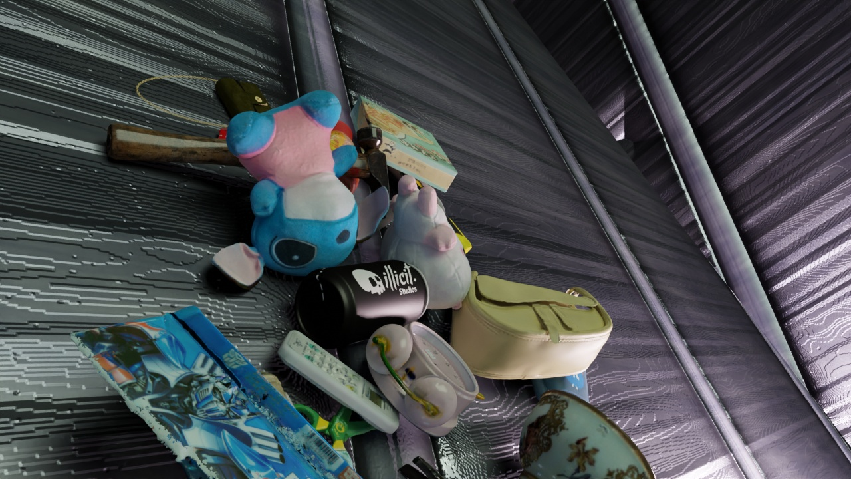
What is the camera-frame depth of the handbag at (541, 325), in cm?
82.3
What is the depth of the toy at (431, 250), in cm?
74.6
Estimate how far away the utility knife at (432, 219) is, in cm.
90.9
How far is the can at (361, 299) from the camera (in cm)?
65.2
